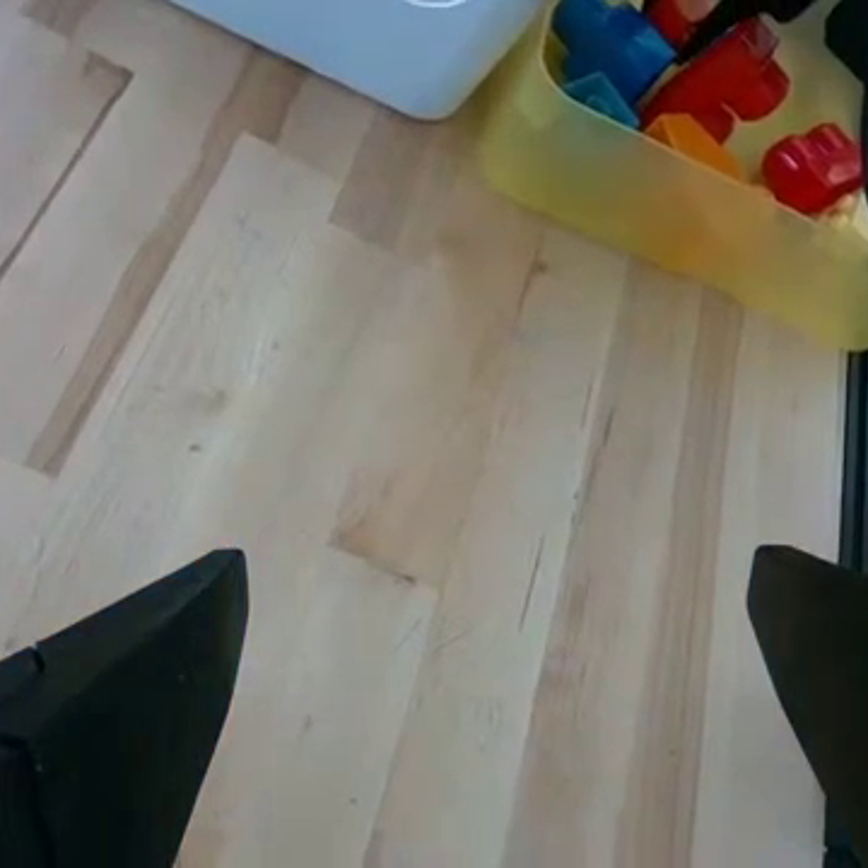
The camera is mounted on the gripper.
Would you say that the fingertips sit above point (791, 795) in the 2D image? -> yes
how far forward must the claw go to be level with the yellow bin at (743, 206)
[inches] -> ~9.7 inches
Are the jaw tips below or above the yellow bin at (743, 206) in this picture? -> below
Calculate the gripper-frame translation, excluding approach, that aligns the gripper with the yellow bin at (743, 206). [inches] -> right 4.7 inches, up 1.4 inches
